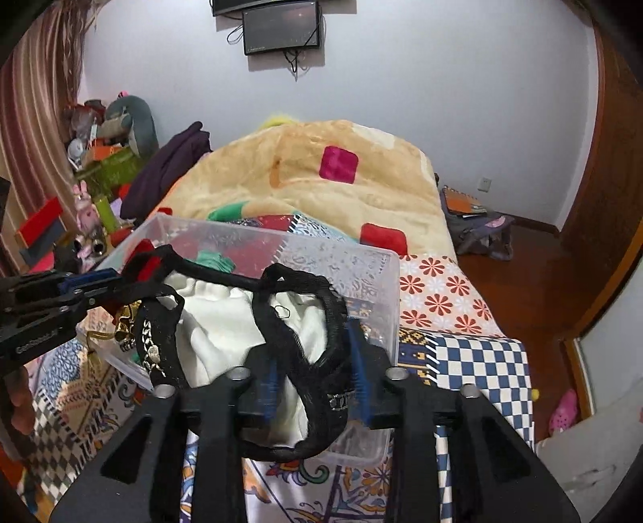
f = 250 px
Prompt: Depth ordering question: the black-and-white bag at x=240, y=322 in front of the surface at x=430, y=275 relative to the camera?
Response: Yes.

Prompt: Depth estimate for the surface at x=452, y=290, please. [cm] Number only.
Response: 32

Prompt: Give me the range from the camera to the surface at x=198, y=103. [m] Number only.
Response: 1.15

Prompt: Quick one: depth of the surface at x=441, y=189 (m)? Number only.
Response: 1.33

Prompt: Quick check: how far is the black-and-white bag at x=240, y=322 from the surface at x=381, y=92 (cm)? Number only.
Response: 135

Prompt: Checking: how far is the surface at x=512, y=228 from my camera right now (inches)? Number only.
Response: 53

